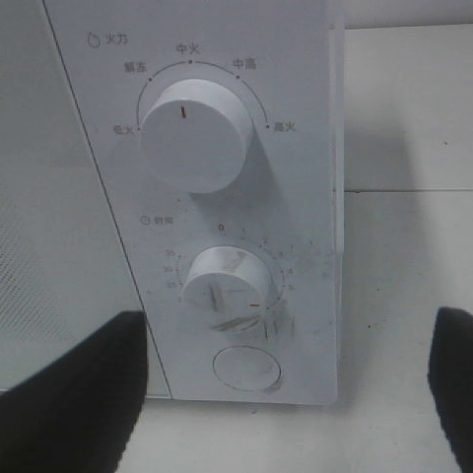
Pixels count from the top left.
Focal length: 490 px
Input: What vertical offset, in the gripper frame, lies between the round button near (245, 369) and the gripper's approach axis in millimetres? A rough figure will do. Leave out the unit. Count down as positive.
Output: +94
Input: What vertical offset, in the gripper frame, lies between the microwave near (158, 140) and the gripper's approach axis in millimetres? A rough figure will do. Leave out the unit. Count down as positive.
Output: -37
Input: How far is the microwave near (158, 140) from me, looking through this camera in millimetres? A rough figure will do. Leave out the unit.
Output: 167
